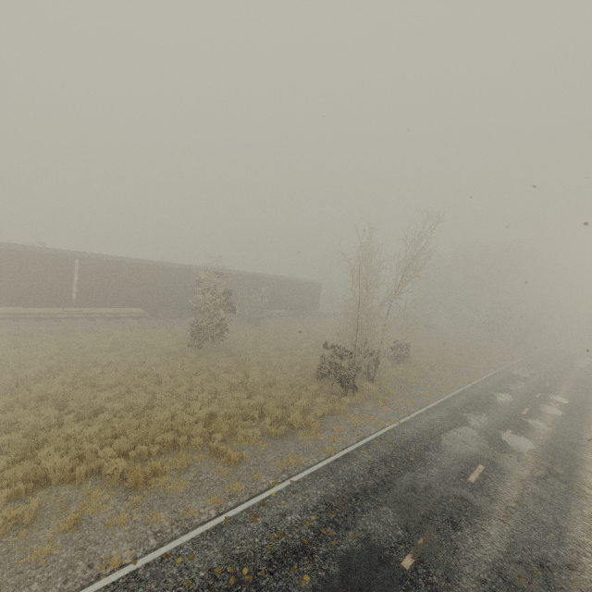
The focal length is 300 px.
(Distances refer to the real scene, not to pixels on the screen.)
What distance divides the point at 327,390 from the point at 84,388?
11.7 m

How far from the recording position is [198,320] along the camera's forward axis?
20281mm

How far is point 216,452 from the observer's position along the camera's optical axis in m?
10.4

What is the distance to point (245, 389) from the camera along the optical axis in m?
15.4

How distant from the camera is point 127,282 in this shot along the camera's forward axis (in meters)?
23.2

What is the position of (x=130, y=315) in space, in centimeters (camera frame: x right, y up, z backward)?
(-1429, -172, -2561)

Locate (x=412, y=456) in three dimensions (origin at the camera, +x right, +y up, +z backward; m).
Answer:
(4.49, -6.21, -11.45)

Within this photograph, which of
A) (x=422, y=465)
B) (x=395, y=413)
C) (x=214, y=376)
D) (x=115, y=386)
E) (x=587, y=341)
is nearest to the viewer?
(x=422, y=465)

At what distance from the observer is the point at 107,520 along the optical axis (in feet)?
23.7

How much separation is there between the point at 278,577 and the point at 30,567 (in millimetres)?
5031

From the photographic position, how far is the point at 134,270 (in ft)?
76.8

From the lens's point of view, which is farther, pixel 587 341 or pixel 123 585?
pixel 587 341

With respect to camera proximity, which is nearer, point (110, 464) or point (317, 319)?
point (110, 464)

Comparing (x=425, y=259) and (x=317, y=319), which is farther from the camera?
(x=317, y=319)

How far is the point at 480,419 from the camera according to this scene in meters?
15.9

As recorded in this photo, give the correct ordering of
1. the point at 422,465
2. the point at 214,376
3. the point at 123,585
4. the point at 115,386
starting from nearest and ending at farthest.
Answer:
the point at 123,585
the point at 422,465
the point at 115,386
the point at 214,376

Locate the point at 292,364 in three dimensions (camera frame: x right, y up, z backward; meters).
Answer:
(-0.22, -4.70, -20.17)

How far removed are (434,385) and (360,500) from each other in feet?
48.5

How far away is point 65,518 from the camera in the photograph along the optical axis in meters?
7.13
